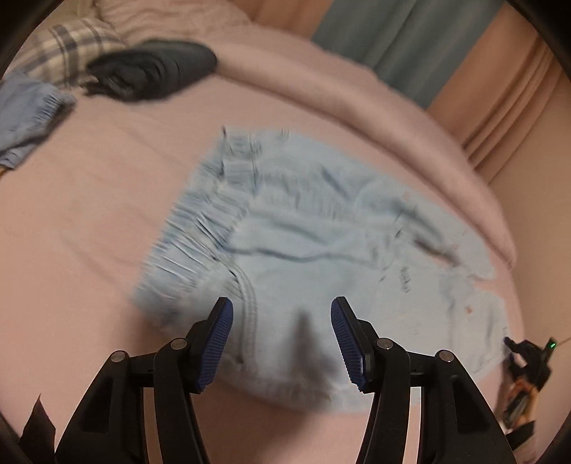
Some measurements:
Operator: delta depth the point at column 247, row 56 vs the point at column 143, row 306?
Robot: Roughly 233 millimeters
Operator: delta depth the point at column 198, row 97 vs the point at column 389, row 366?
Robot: Roughly 235 millimeters
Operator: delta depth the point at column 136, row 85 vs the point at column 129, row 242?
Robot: Roughly 77 millimeters
